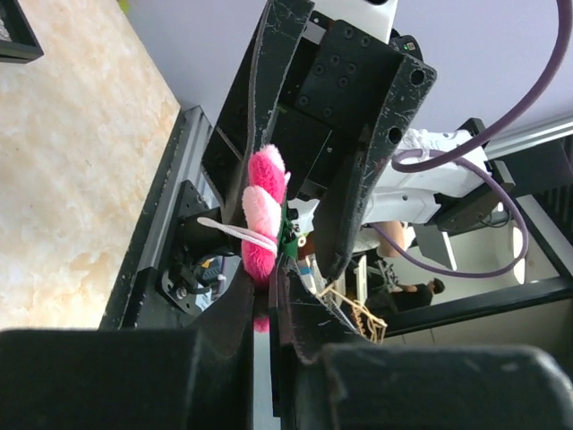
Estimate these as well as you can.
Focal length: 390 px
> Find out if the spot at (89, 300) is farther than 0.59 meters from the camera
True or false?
false
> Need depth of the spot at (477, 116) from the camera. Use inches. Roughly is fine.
About 30 inches.
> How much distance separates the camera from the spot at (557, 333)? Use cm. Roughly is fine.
Approximately 384 centimeters.
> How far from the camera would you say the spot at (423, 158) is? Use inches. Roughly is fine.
About 16 inches.
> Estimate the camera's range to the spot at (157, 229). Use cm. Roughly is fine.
Its depth is about 46 centimeters.
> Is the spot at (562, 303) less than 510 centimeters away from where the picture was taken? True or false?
true
